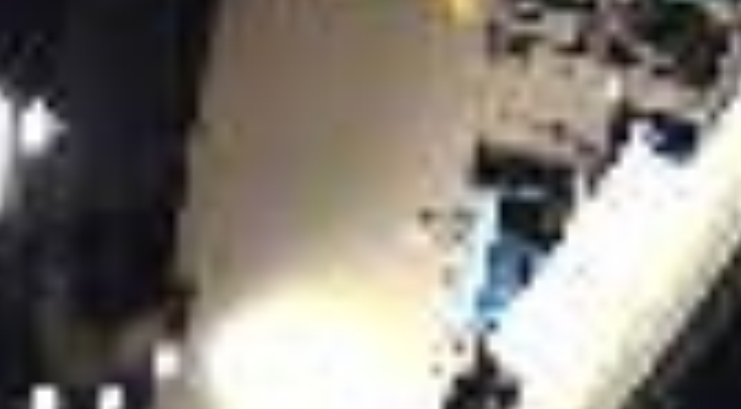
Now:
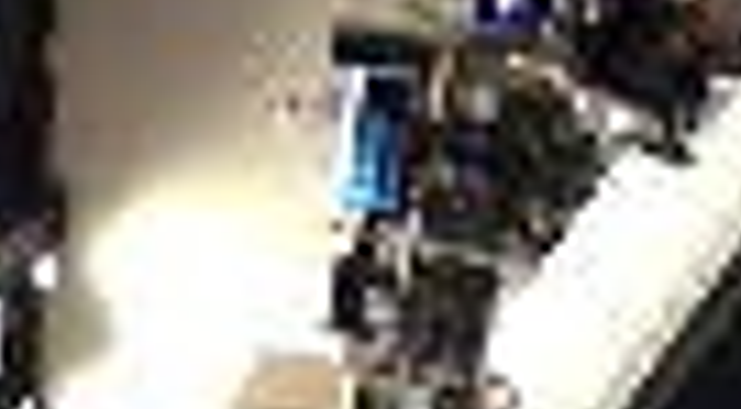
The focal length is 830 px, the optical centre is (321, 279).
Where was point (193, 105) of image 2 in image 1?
[328, 212]
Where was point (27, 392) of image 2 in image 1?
out of view
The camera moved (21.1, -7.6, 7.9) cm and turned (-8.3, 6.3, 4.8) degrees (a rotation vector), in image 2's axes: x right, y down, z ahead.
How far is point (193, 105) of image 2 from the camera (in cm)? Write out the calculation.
Same point in image 1: (328, 212)
Lens distortion: small
With the camera's turn undone = (328, 212) rotated by (8.3, -6.3, -4.8) degrees = (225, 91)
Disparity in x = 225 − 193 = 32 px
Pixels from centre = 225 − 321 = -96 px
Depth = (focal length × move right − pixels from centre × move ahead) / disparity = (830 × 21.1 − (-96) × 7.9) / 32 = (17513 − (-758.4)) / 32 = 18271.4 / 32 = 571.0 cm
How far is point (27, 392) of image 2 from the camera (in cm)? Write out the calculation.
Same point in image 1: out of view, so can't triangulate
Estimated depth ≈ 644.9 cm
